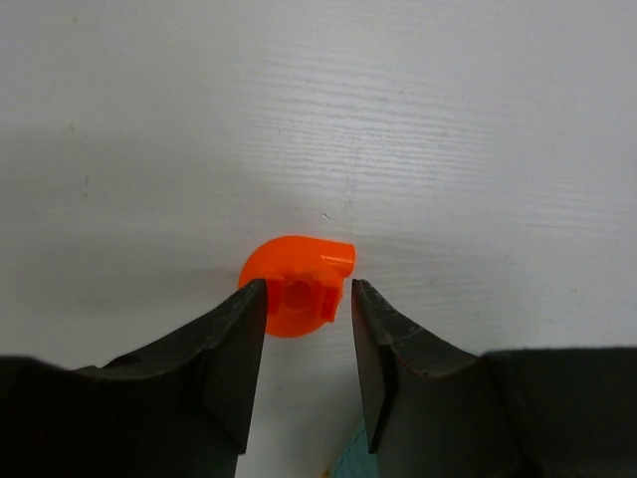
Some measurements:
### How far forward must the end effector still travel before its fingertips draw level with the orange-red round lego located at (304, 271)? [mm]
12

